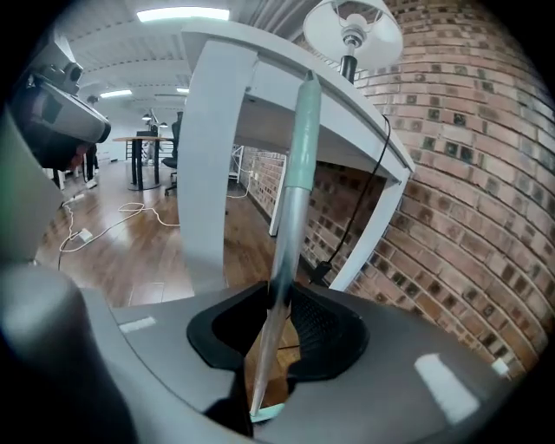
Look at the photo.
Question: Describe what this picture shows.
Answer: A black-jawed gripper is around a silver pole with a mint green grip, in front of a white table with a lamp beside a brick wall in an office-like room.

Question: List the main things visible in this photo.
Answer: gripper, silver and green pole, white table, lamp, brick wall, wood floor, cables

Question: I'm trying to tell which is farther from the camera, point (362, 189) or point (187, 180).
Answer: Point (362, 189)

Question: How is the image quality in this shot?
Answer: It is brightly lit but a little soft, with strong fisheye distortion and dark corners.

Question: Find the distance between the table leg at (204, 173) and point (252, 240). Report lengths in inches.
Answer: 38.5 inches

